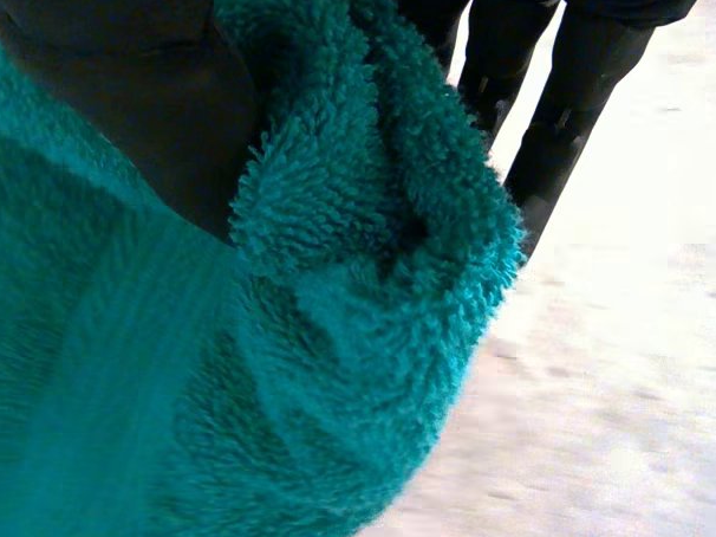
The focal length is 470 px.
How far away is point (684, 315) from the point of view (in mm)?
588

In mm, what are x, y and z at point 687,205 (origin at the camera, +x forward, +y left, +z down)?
(659, -474, -91)

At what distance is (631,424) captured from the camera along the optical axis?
20.74 inches

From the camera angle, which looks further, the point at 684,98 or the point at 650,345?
the point at 684,98

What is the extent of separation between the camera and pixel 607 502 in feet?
1.61

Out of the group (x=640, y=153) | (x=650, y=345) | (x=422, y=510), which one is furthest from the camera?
(x=640, y=153)

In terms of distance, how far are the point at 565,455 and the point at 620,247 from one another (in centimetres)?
28.7

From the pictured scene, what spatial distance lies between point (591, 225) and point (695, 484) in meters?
0.32

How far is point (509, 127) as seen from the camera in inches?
26.97

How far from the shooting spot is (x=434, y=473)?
485 mm

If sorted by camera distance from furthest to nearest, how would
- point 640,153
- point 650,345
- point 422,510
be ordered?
point 640,153, point 650,345, point 422,510

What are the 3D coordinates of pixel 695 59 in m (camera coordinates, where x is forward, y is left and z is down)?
(0.783, -0.581, -0.359)

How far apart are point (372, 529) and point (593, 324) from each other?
0.35m

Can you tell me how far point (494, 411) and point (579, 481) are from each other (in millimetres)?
113

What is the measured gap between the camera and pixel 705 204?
2.178 feet

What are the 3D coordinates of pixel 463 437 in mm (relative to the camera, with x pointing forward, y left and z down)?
(502, -114, 181)

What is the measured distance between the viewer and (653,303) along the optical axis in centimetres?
59.0

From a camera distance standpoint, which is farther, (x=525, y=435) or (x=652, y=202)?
(x=652, y=202)

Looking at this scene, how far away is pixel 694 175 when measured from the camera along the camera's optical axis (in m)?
0.68

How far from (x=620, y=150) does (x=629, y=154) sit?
1.3 cm

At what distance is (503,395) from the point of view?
20.62 inches

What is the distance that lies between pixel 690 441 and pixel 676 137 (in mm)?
454

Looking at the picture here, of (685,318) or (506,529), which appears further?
(685,318)
